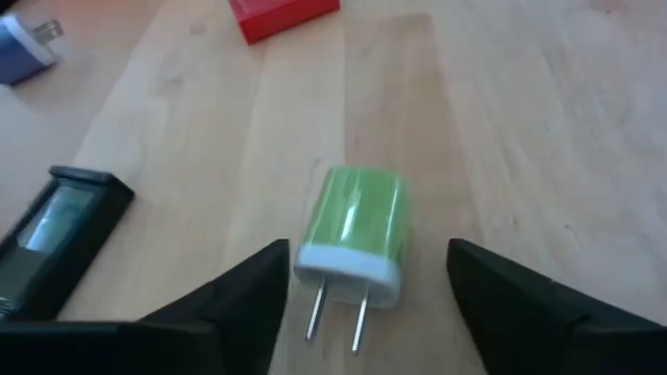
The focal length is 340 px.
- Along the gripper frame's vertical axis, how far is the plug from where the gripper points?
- It's 14mm up.
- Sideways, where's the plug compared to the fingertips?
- Approximately 5mm left.
